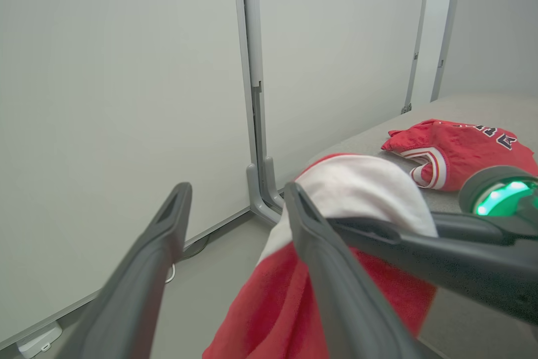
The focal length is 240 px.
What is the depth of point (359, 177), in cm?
9.8
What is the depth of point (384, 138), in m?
0.597
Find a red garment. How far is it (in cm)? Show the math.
Position in the image: (456, 148)
Opposite edges: (457, 190), (465, 124)
Span in pixels = √((465 - 457)² + (190 - 124)²) = 66 px
Actual span ≈ 10.2 cm
Distance from the camera = focal length · actual span / span in pixels = 240 · 10.2 / 66 = 37.1 cm
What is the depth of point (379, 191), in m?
0.094
